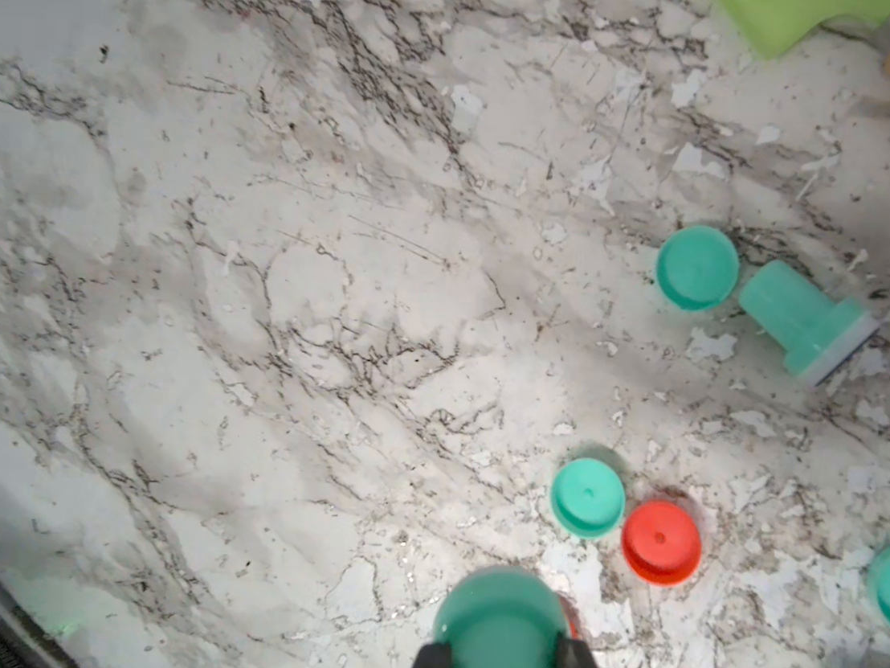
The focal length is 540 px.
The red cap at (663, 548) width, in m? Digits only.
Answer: 0.026
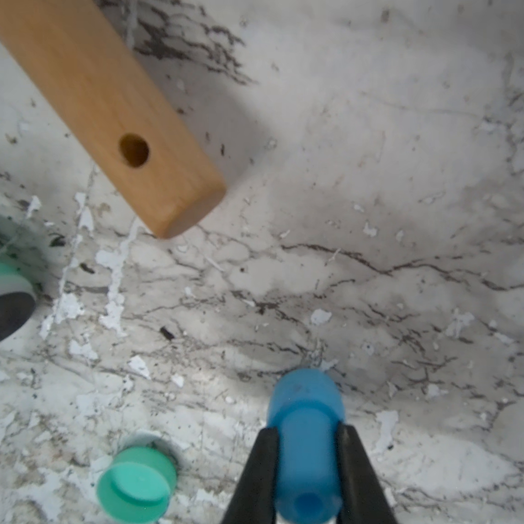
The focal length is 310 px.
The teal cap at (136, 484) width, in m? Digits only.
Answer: 0.026
